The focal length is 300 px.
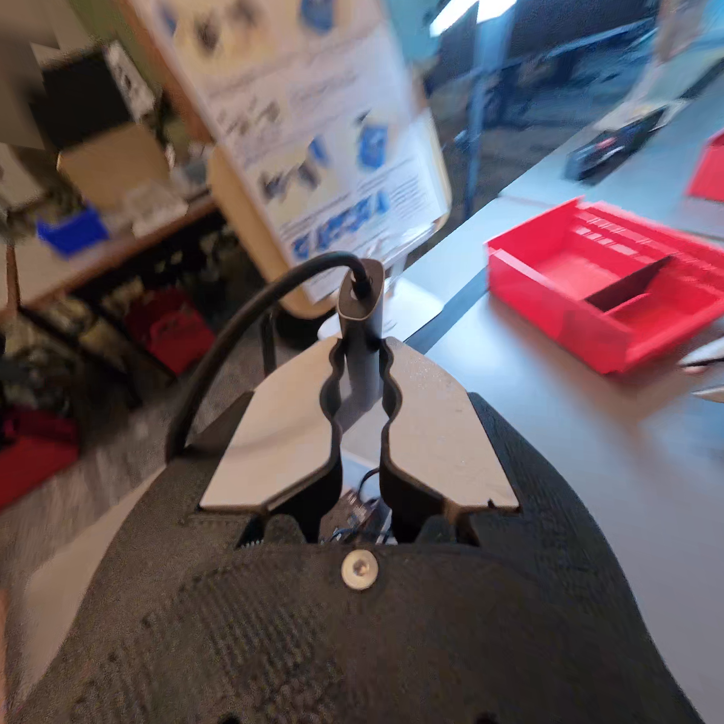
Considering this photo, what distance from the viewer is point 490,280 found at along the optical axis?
1.950 ft

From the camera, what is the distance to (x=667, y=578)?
0.313m

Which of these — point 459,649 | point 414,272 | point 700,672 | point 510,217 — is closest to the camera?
point 459,649

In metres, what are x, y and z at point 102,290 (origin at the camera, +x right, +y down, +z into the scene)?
(-1.099, -0.305, 1.288)

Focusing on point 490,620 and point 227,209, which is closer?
point 490,620

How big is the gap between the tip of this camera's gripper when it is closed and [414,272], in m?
0.605

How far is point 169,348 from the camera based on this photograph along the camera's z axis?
5.222 feet

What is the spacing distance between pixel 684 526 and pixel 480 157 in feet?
9.896

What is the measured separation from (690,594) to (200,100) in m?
0.717

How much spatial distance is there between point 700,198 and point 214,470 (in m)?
1.016

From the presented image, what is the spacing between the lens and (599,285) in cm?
56.0

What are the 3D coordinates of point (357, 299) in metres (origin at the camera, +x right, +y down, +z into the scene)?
(-0.002, -0.023, 0.111)

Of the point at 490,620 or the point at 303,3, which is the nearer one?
the point at 490,620

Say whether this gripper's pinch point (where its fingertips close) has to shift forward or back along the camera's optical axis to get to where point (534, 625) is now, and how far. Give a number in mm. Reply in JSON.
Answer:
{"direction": "back", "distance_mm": 100}

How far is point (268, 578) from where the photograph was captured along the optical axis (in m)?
0.049

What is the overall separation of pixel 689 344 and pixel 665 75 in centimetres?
130.0

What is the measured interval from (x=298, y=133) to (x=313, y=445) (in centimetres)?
43.7

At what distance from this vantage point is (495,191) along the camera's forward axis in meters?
2.187

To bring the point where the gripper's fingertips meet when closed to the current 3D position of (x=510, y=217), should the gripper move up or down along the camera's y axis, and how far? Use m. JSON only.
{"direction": "up", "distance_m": 0.349}

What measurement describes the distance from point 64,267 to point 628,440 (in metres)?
1.782

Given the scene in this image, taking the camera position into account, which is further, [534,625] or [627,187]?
[627,187]

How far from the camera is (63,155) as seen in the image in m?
1.035

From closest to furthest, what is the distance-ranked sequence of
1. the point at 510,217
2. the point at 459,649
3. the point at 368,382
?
the point at 459,649 → the point at 368,382 → the point at 510,217

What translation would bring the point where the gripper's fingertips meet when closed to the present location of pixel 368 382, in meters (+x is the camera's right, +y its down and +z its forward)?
(0.004, 0.020, 0.015)

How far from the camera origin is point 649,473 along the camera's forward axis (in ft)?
1.217

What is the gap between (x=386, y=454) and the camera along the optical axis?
0.245ft

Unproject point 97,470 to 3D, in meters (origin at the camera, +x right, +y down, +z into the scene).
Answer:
(-1.259, 0.515, 1.448)
